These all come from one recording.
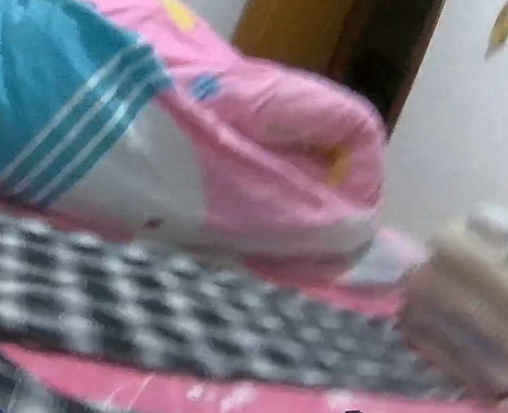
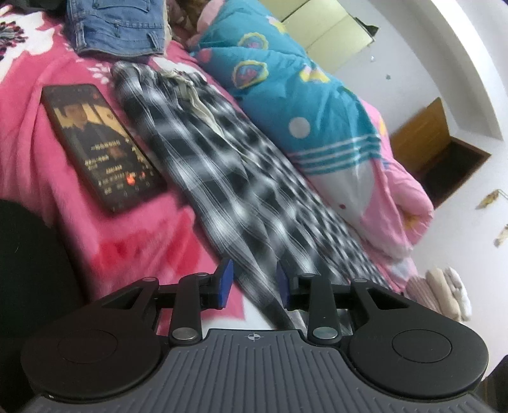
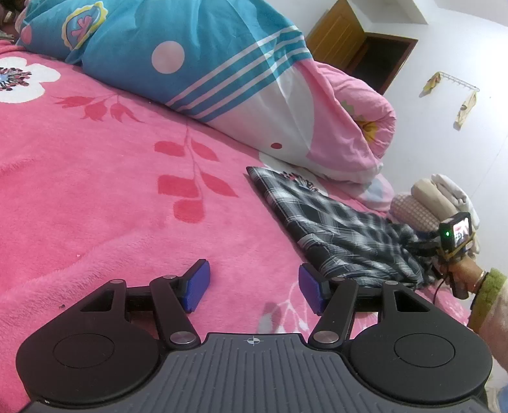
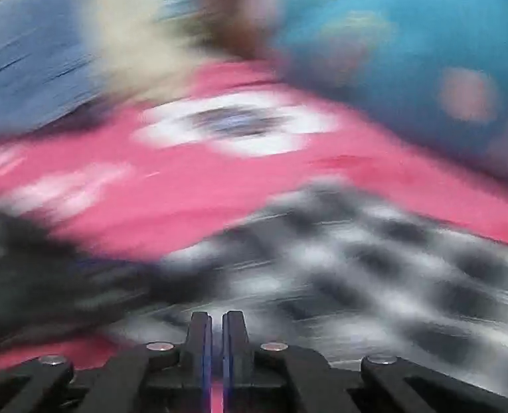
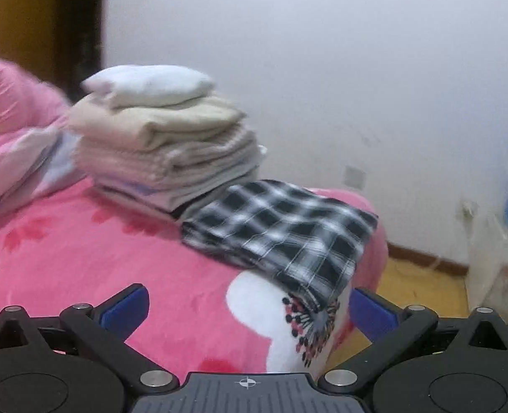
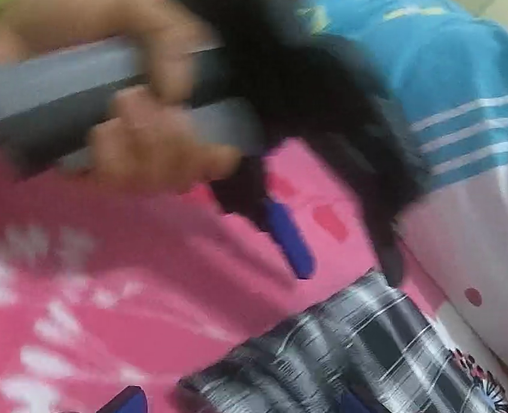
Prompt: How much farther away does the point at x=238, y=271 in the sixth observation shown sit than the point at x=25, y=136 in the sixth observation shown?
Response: 0.142 meters.

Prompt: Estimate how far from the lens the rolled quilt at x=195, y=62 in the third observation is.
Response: 0.335 meters.

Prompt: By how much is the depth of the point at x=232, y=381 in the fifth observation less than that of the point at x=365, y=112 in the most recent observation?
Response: 0.112 meters.

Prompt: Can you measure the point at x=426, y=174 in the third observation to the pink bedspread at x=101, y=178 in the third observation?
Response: 1.876 meters.

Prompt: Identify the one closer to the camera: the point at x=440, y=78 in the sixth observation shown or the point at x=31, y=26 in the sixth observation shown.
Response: The point at x=31, y=26 in the sixth observation shown.

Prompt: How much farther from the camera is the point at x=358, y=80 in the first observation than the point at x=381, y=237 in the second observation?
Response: 2.147 meters.

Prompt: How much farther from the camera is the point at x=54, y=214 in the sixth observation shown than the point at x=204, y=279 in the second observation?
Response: 0.106 meters.

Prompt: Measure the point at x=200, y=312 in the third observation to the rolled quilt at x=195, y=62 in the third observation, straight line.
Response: 0.366 meters.

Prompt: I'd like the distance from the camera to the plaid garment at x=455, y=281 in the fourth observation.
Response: 0.310 meters.

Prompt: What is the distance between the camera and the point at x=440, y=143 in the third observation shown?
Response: 1.357 meters.

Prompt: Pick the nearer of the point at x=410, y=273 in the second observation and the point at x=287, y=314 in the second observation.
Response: The point at x=287, y=314 in the second observation.

